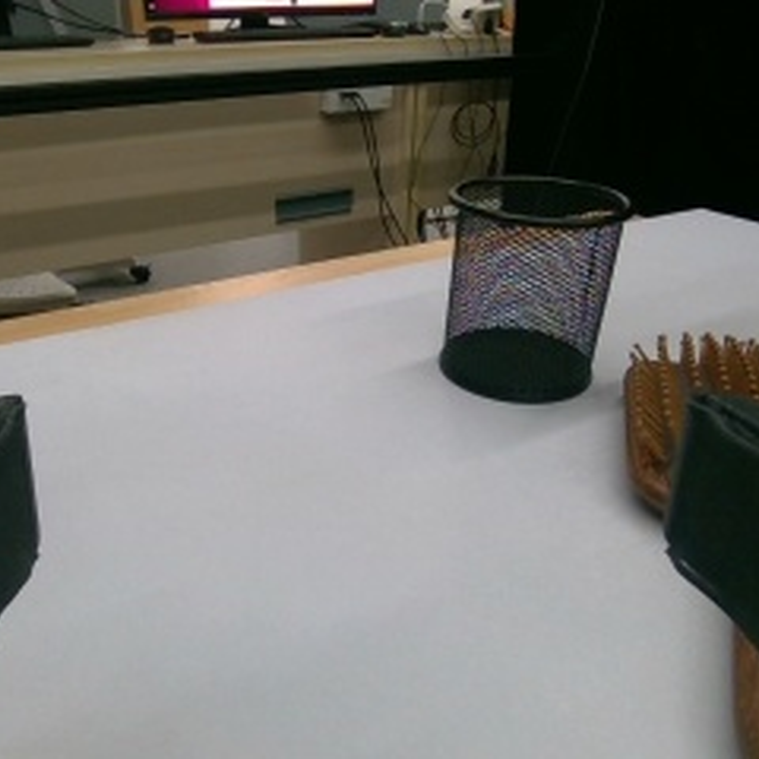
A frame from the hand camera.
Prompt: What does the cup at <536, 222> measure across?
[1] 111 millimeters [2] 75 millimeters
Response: 2

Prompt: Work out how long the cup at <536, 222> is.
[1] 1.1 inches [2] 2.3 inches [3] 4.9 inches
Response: 3

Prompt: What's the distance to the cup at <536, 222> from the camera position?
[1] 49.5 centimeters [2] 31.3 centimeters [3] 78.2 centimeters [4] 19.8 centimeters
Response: 2

